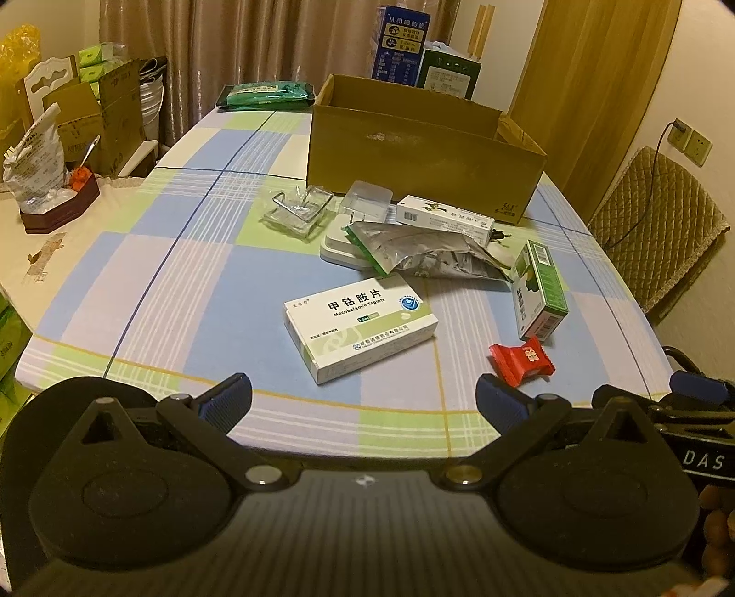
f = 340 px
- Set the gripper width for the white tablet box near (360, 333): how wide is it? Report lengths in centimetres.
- 7.5 cm
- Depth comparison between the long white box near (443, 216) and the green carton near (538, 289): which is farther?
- the long white box
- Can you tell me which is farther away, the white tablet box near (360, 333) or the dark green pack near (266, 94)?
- the dark green pack
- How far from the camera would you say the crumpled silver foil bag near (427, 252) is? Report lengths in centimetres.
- 31.3 cm
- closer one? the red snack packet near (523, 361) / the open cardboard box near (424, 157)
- the red snack packet
